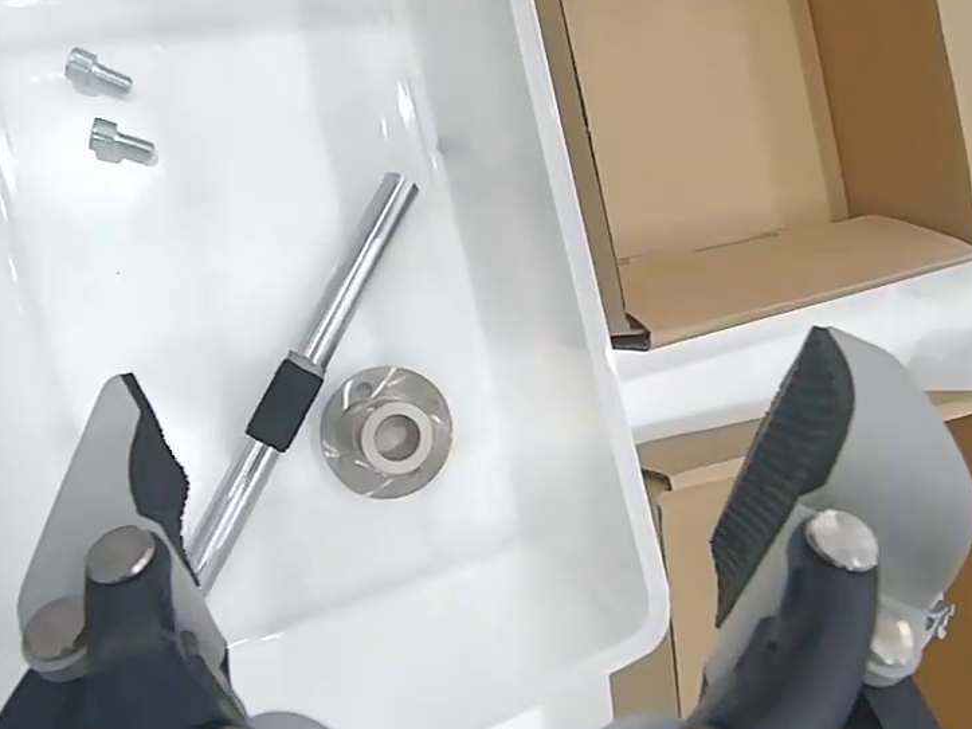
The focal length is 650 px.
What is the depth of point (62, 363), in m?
0.236
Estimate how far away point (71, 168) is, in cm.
23.8
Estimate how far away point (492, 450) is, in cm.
29.5
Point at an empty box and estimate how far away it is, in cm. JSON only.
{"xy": [701, 4], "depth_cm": 35.2}
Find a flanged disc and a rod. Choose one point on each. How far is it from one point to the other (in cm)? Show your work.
Flanged disc: pixel (388, 438), depth: about 27.2 cm
Rod: pixel (332, 320), depth: about 26.6 cm
Gap across the image: about 5.4 cm
Depth gap = 27.2 - 26.6 = 0.6 cm
Straight-line distance = sqrt(gap across the image^2 + depth gap^2) = sqrt(5.4^2 + 0.6^2) = 5.4 cm
